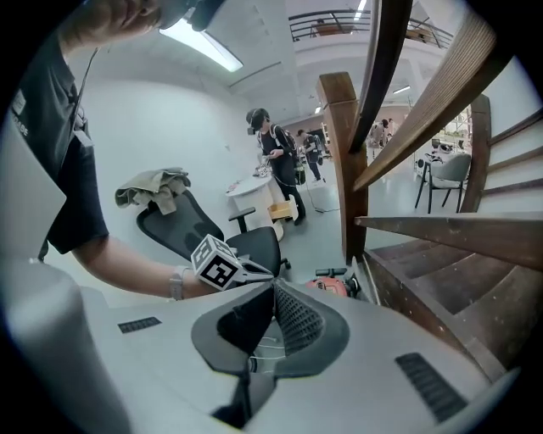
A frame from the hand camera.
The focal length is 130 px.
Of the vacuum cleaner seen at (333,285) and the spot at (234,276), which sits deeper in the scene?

The vacuum cleaner seen at (333,285)

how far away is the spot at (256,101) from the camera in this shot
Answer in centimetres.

292.3cm

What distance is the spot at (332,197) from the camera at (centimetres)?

218.5cm

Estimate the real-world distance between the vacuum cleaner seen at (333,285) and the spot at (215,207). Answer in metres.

1.321m

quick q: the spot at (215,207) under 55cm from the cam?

No

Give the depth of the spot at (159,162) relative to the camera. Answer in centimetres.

79.7cm

